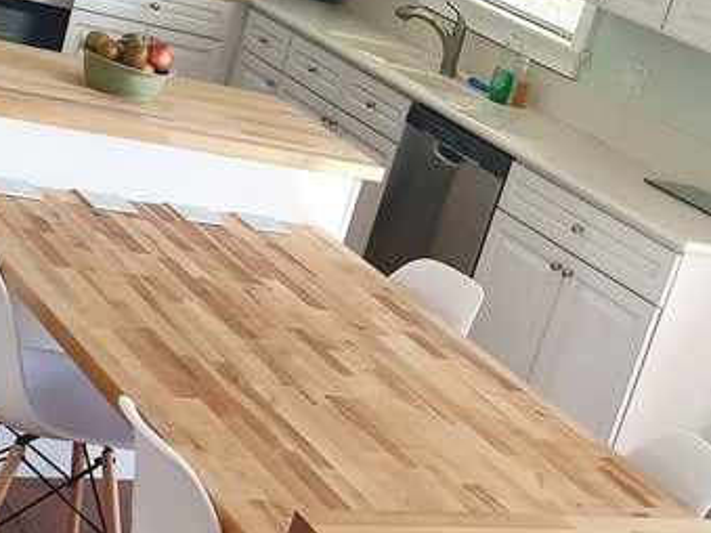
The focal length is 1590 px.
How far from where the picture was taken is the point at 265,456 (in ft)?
8.13

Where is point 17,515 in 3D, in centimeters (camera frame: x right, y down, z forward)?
(-69, 51, 332)

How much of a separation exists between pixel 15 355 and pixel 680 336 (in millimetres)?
2067

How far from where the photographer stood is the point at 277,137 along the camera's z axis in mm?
3914

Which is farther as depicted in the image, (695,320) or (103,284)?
(695,320)

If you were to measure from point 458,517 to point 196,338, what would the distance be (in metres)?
0.98

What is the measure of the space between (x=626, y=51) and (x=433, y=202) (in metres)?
0.89

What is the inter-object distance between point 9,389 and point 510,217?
2185 mm

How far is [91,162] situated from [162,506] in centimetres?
152

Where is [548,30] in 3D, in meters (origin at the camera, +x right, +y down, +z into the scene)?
(0.71, -0.87, 5.79)

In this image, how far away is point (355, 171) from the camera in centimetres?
396

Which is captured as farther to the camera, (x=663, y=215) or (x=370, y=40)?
(x=370, y=40)

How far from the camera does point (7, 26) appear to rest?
5.95m

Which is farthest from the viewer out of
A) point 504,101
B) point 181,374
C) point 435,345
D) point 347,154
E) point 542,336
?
point 504,101

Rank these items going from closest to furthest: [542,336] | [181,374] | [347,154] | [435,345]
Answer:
[181,374], [435,345], [347,154], [542,336]

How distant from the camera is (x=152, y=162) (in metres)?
3.72

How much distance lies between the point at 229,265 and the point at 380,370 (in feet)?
1.77

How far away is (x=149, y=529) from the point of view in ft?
7.67

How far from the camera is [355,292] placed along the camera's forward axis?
348 centimetres

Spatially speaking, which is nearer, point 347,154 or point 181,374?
point 181,374

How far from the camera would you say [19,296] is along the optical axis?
3.01m

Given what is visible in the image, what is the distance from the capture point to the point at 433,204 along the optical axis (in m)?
5.20

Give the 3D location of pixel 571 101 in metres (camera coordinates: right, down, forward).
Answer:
(0.77, -0.58, 5.60)
